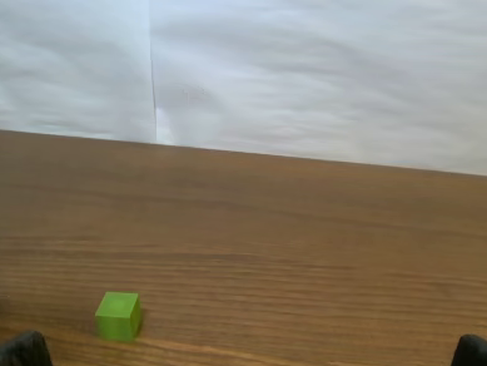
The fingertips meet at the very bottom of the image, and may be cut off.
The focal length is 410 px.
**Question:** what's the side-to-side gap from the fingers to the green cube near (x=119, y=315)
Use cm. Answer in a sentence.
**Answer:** Measured sideways from the fingers, the position of the green cube near (x=119, y=315) is 10.8 centimetres left.

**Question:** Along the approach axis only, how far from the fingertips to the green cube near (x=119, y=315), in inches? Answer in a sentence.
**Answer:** In the pointing direction, the distance still to close between the jaws and the green cube near (x=119, y=315) is 5.7 inches.

